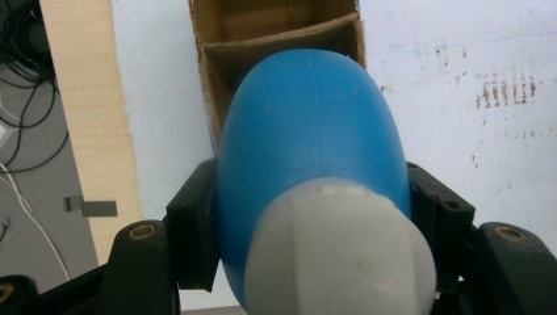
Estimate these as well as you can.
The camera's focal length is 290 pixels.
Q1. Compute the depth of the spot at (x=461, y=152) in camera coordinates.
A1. 13.7 inches

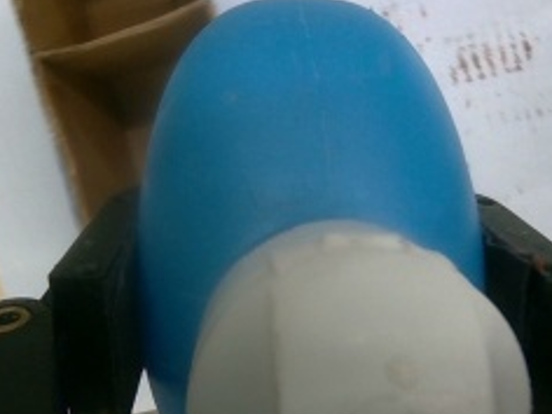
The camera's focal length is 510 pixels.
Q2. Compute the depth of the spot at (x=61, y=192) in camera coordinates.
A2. 17.0 inches

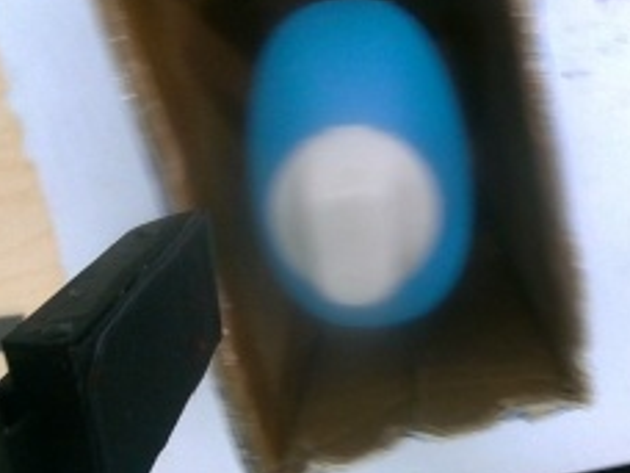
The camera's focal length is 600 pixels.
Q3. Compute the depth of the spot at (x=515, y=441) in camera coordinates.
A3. 13.2 inches

